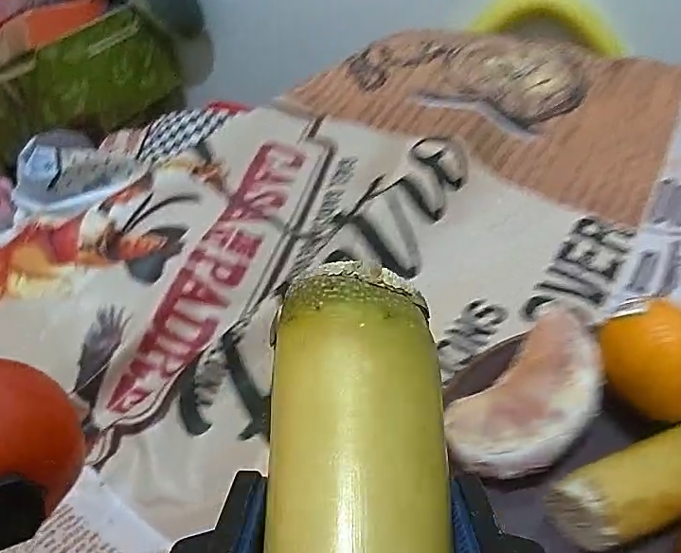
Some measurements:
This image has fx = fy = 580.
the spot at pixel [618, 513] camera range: 0.19 m
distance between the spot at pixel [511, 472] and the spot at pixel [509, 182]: 0.25 m
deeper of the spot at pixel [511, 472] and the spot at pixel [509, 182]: the spot at pixel [509, 182]
